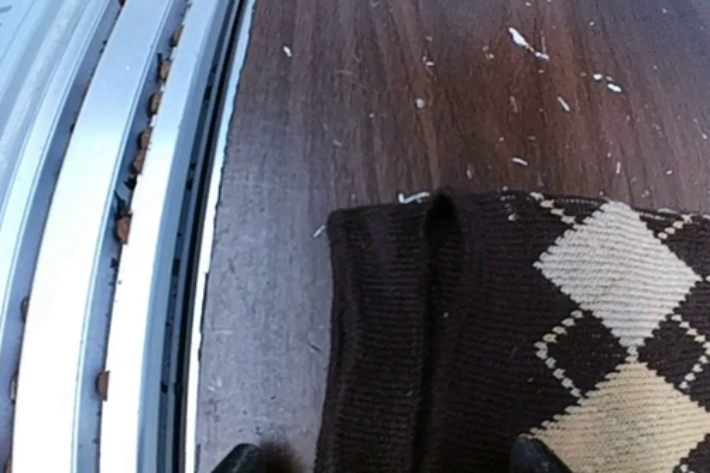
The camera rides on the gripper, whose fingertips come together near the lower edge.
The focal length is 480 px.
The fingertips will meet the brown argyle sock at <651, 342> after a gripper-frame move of 6.5 cm to the right, 1.7 cm up and 1.8 cm forward.
